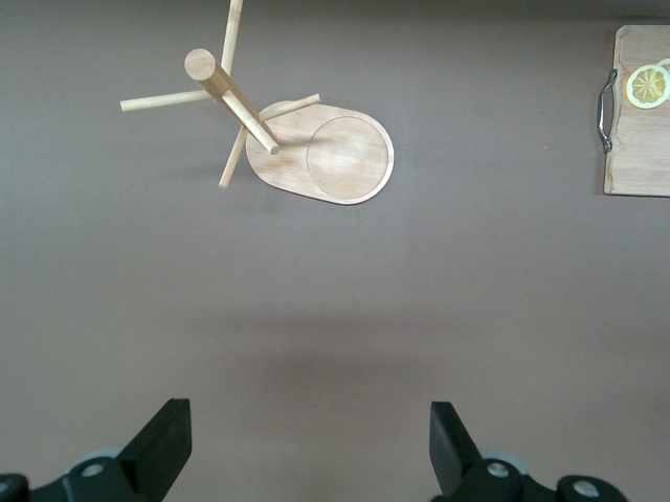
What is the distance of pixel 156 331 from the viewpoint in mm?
625

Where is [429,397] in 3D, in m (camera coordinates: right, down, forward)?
(0.141, 0.221, 0.625)

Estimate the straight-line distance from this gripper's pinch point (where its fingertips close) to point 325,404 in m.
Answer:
0.494

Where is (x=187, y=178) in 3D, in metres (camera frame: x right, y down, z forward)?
(-0.227, -0.116, 0.609)

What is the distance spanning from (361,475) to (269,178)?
19.01 inches

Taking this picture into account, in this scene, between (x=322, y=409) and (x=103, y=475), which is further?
(x=322, y=409)

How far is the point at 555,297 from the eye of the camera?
24.07 inches

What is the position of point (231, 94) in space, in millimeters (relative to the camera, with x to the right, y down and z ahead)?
(-94, -142, 355)

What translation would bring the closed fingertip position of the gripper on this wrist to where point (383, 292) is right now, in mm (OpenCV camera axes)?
(79, -6, 451)

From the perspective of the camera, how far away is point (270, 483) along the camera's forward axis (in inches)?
25.15

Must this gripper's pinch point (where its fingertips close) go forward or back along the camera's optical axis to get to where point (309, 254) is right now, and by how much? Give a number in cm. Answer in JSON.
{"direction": "forward", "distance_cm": 44.9}

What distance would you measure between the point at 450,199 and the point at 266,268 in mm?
295

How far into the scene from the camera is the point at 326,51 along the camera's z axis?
23.33 inches

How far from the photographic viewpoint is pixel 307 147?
59.6 cm

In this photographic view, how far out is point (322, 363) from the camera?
2.048 ft

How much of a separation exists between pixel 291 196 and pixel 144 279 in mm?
260

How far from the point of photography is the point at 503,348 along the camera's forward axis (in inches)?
24.34

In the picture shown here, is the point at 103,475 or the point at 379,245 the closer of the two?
the point at 103,475

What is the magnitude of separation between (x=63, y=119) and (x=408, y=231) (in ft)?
1.793

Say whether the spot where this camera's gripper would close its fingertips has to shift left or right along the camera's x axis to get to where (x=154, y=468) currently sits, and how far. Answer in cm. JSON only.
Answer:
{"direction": "left", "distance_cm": 4.5}

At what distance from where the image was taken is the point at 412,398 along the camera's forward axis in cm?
62.6

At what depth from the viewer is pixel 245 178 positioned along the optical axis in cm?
60.7

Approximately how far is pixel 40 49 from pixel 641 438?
3.569ft

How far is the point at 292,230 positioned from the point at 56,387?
45.0 centimetres

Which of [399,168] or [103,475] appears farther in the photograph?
[399,168]
